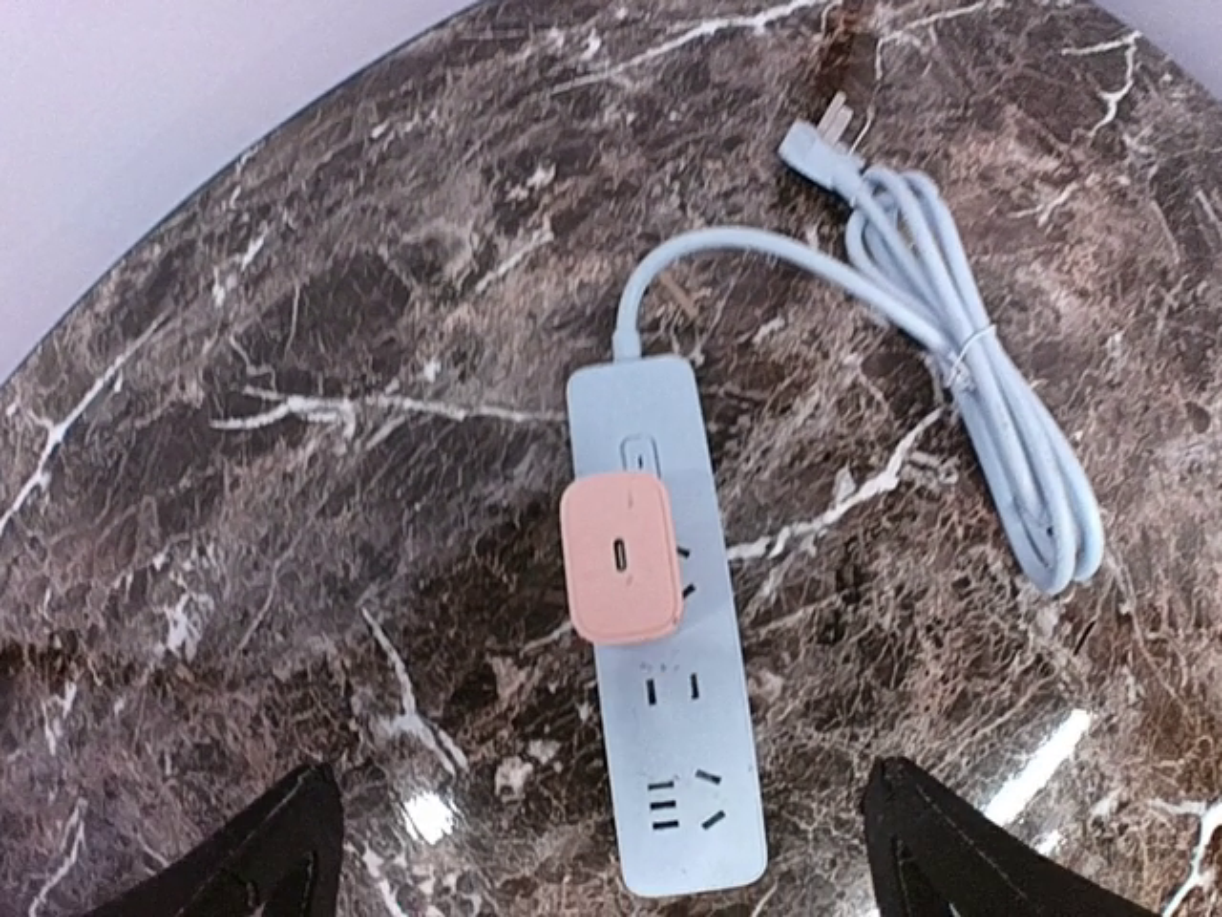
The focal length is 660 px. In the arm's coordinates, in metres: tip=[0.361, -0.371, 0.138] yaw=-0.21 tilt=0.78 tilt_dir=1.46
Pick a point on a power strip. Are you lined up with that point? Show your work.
Power strip: pixel (673, 692)
Spot straight below the gripper: (641, 755)
Gap right in the image ≈ 0.009 m
Gap up in the image ≈ 0.018 m
Image right, in the arm's axes = (cos(yaw), sin(yaw)) = (cos(-0.21), sin(-0.21)) = (0.978, -0.208)
Image up, in the arm's axes = (-sin(yaw), cos(yaw)) = (0.208, 0.978)
Move = gap right * image right + gap up * image up = 0.009 * (0.978, -0.208) + 0.018 * (0.208, 0.978) = (0.013, 0.016) m
Goal = tip + move = (0.361, -0.371) + (0.013, 0.016) = (0.374, -0.355) m
Distance to move = sqrt(0.013^2 + 0.016^2) = 0.021 m
Lined up (within 0.02 m)? 0.021 >= 0.02, so no
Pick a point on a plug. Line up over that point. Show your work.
Plug: pixel (617, 524)
Spot straight below the gripper: (641, 755)
Gap right in the image ≈ -0.003 m
Gap up in the image ≈ 0.060 m
Image right, in the arm's axes = (cos(yaw), sin(yaw)) = (cos(-0.21), sin(-0.21)) = (0.978, -0.208)
Image up, in the arm's axes = (-sin(yaw), cos(yaw)) = (0.208, 0.978)
Move = gap right * image right + gap up * image up = -0.003 * (0.978, -0.208) + 0.060 * (0.208, 0.978) = (0.010, 0.059) m
Goal = tip + move = (0.361, -0.371) + (0.010, 0.059) = (0.371, -0.312) m
Distance to move = sqrt(0.010^2 + 0.059^2) = 0.060 m
Lined up already (within 0.02 m)? 0.060 >= 0.02, so no
